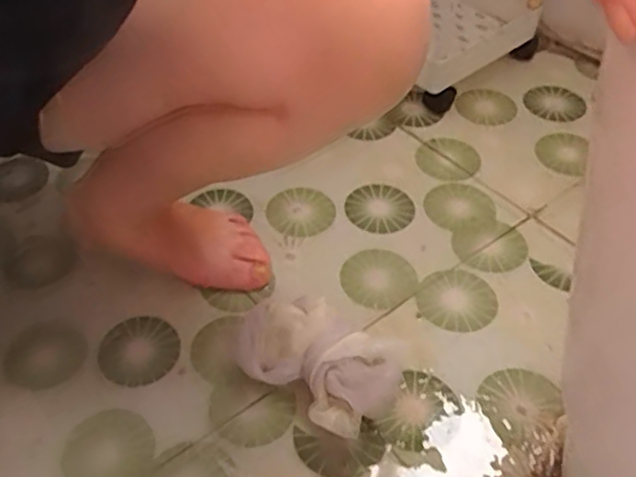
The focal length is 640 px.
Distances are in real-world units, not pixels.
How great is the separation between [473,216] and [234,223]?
25.6cm

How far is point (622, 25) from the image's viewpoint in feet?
0.74

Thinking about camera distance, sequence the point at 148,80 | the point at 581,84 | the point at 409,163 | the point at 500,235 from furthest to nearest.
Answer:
the point at 581,84
the point at 409,163
the point at 500,235
the point at 148,80

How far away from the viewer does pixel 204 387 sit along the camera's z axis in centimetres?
56.2

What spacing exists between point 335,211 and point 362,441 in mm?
267

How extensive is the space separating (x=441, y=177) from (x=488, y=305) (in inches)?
7.05

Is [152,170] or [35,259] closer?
[152,170]

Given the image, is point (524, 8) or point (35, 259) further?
point (524, 8)

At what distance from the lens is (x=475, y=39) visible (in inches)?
35.66

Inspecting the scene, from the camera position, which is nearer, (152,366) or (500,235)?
(152,366)

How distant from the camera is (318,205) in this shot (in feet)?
2.36

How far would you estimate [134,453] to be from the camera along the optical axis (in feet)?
1.70

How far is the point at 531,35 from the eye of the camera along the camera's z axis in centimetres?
88.8

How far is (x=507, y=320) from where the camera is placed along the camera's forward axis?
2.030 feet

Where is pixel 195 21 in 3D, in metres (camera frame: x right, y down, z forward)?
(-0.077, -0.135, 0.398)

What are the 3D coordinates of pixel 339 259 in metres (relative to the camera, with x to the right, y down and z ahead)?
(0.021, 0.021, 0.669)

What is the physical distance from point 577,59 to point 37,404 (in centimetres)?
80.8

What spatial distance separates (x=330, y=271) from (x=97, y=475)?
0.29 m

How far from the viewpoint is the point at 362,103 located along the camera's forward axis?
1.258 ft

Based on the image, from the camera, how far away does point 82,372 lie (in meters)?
0.56

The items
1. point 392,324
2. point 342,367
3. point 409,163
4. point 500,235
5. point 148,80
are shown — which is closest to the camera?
point 148,80

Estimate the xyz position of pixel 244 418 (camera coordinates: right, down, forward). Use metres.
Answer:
(-0.063, 0.154, 0.546)

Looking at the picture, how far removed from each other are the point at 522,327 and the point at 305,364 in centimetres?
21.4
